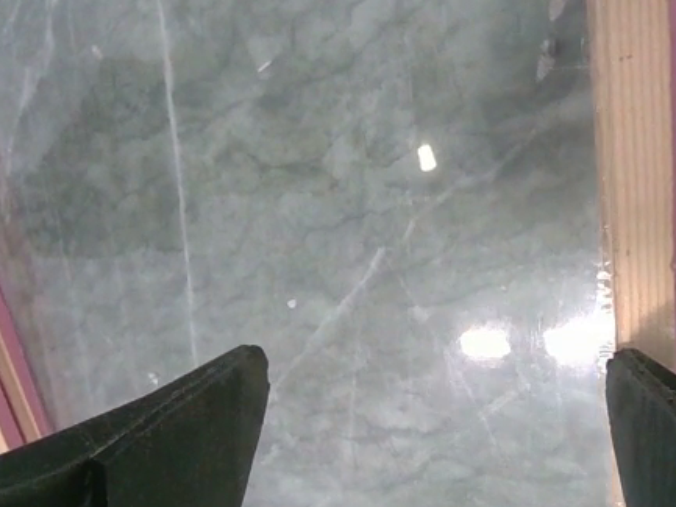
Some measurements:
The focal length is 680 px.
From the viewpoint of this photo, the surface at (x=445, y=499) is 22.1cm away.
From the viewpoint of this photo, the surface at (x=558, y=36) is 14.9cm away.
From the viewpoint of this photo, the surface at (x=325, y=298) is 22.3cm away.
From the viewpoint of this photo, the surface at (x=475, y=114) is 16.9cm away.
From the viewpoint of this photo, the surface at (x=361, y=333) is 21.9cm away.
